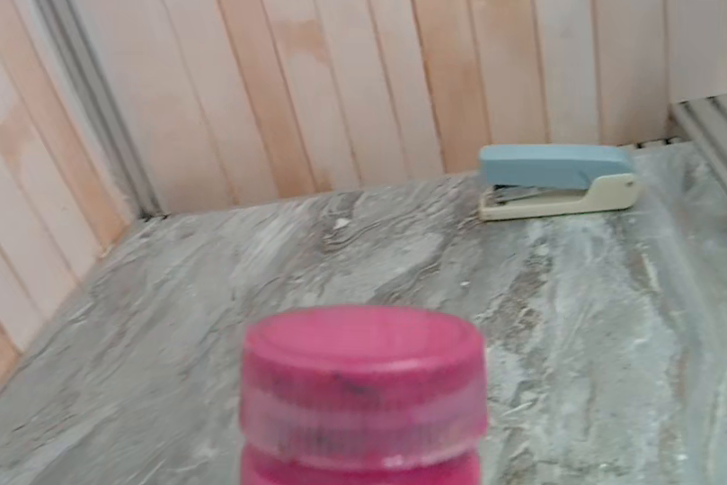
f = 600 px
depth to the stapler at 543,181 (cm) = 56.4
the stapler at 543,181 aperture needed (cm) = 6.4
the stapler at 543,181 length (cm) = 13.6
